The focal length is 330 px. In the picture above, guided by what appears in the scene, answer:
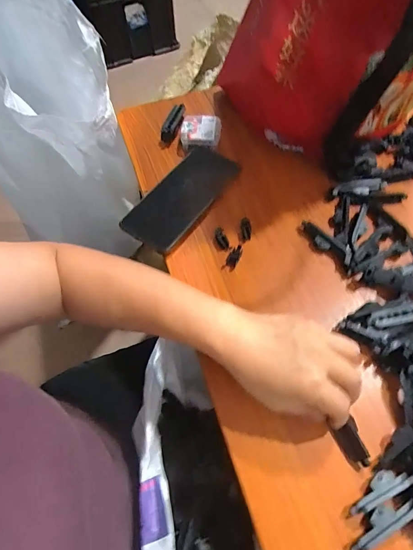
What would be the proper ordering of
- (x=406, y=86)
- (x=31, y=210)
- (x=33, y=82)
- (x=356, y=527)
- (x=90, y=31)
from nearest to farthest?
(x=356, y=527) < (x=406, y=86) < (x=90, y=31) < (x=33, y=82) < (x=31, y=210)

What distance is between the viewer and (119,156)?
0.575m

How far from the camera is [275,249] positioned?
401 millimetres

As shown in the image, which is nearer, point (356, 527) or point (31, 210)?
point (356, 527)

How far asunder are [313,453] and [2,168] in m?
0.707

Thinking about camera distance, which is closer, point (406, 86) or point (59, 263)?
point (59, 263)

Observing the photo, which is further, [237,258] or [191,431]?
[191,431]

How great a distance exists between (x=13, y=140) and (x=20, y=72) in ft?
0.469

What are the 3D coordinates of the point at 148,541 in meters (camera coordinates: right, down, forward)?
(-0.055, 0.252, 0.321)

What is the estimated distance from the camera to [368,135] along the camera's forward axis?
1.452 feet

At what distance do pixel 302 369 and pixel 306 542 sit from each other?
139 mm

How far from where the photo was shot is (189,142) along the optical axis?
468 mm

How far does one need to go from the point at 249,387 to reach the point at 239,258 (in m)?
0.159

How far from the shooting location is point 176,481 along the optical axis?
1.269 ft

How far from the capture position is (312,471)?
0.934 feet

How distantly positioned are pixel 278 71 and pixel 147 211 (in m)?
0.227

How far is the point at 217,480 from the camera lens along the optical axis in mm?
385

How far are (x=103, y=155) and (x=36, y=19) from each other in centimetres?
24.7

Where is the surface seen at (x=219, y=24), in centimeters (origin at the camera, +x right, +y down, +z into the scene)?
(2.8, -51.2, 67.5)

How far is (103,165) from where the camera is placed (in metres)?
0.598

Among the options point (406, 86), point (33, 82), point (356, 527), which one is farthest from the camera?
point (33, 82)

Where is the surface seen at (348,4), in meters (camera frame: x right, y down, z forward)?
(0.123, -0.235, 0.285)

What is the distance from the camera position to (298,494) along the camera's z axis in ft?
0.915
